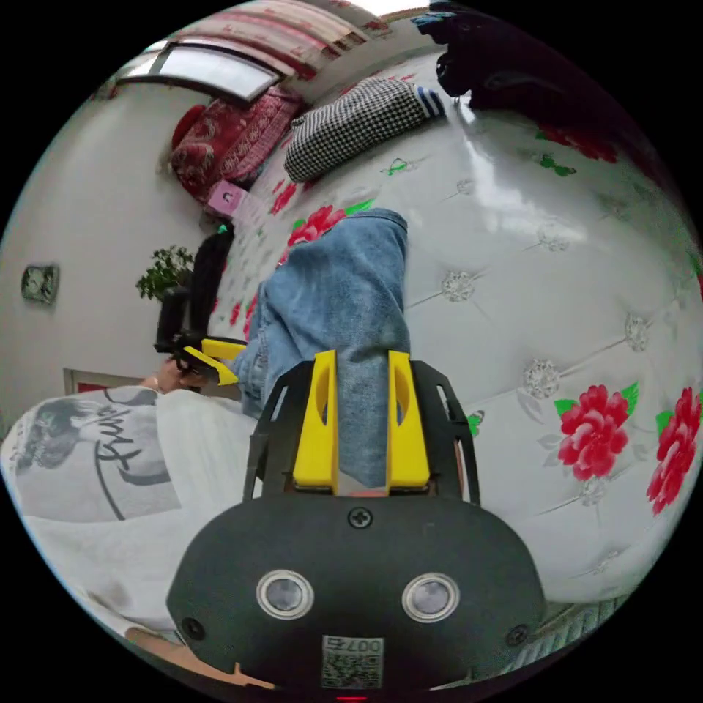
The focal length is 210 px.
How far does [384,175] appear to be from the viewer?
0.901 feet

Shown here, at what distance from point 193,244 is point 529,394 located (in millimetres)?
2110

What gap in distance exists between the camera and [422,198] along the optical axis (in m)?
0.23

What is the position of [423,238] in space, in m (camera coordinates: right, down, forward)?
(0.092, -0.149, 0.219)

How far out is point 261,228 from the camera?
61.4 cm

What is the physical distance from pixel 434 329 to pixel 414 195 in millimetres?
207

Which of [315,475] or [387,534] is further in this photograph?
[315,475]

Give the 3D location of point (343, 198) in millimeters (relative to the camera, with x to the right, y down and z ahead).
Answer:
(-10, -317, 334)

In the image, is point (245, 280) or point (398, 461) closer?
point (398, 461)

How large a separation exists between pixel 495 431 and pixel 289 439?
17.6 centimetres

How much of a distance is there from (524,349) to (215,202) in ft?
5.48

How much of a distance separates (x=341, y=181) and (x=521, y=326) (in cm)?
44.5

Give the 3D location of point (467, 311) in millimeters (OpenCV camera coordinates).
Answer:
(118, -47, 182)

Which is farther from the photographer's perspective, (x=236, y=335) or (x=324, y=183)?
(x=236, y=335)

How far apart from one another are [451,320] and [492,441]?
0.404 ft

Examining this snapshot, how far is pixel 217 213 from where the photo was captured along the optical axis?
1.04 m

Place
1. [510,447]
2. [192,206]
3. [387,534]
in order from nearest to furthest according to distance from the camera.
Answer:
1. [387,534]
2. [510,447]
3. [192,206]

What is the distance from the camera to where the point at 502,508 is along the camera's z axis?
128 mm

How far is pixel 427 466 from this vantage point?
0.203 feet

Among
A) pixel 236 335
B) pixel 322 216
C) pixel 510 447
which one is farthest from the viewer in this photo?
pixel 236 335

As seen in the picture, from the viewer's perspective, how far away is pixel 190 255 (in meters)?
0.98

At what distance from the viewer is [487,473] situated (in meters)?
0.15

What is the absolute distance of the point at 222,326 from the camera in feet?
2.23
